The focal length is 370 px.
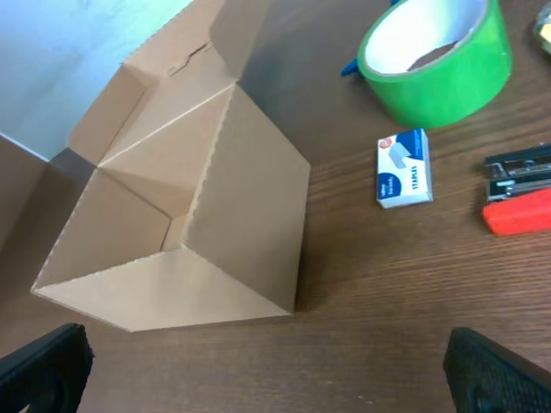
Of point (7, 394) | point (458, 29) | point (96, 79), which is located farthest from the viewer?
point (96, 79)

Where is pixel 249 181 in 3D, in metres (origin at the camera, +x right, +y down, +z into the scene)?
(-0.017, -0.016, 0.247)

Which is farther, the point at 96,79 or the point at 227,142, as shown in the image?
the point at 96,79

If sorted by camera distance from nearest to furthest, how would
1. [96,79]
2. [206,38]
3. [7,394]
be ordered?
[7,394] → [206,38] → [96,79]

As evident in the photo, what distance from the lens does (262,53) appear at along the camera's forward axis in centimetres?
49.6

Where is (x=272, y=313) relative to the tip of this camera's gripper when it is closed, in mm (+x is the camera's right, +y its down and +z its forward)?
(0, 41, 167)

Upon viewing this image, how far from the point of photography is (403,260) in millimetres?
229

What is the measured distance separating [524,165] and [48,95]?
0.881 meters

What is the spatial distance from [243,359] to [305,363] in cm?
5.3

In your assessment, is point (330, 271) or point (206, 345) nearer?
point (330, 271)

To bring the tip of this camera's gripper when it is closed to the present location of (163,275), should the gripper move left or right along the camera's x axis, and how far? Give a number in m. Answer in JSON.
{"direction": "left", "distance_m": 0.066}

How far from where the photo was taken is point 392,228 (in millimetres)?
245

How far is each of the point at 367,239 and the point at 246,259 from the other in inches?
3.32

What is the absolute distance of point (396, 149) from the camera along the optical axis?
25.4cm

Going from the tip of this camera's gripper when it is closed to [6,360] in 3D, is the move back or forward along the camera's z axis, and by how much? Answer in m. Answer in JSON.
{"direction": "back", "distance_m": 0.026}

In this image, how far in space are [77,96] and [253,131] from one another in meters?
0.682

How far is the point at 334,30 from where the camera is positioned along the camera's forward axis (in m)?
0.410

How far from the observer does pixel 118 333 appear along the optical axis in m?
0.383

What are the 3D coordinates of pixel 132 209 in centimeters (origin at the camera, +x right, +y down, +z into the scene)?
(-14.9, 0.3, 38.5)

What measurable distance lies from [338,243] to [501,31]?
168 millimetres

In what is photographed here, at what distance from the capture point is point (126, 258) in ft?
1.202

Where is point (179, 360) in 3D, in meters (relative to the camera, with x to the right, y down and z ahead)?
(-0.080, 0.128, 0.307)

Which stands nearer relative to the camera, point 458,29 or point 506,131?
point 506,131

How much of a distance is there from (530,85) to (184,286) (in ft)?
0.824

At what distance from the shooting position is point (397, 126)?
285 millimetres

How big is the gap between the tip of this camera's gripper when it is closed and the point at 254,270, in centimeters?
13.8

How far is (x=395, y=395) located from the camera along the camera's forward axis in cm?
19.5
